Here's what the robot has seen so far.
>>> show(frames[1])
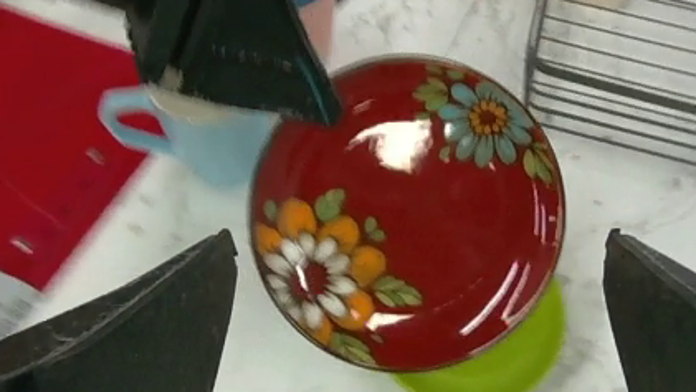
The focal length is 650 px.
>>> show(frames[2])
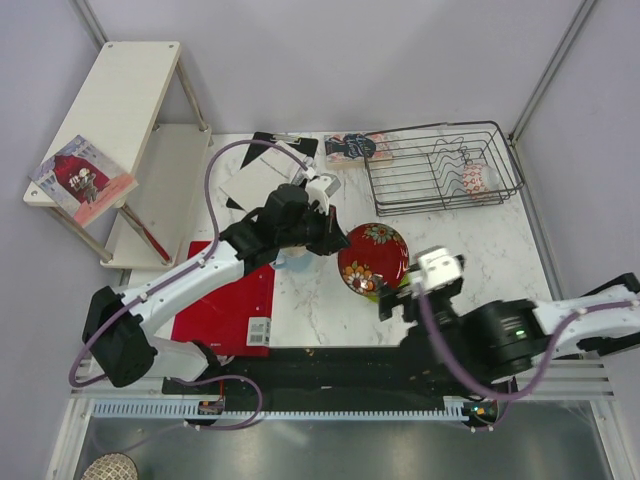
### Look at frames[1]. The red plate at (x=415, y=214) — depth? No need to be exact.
337 millimeters

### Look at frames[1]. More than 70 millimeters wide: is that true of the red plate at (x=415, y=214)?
yep

